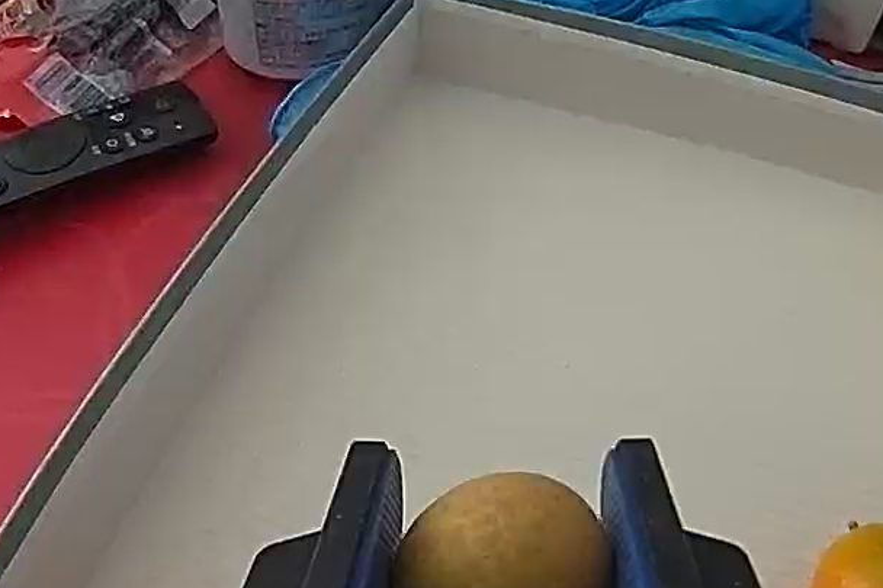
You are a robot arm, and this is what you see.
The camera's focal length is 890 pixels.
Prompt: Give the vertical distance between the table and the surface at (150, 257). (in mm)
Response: roughly 0mm

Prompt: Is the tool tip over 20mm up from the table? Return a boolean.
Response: true

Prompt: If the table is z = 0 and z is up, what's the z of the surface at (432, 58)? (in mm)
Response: roughly 16mm

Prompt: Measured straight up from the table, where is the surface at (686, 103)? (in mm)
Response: roughly 18mm

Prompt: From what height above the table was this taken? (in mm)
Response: roughly 175mm

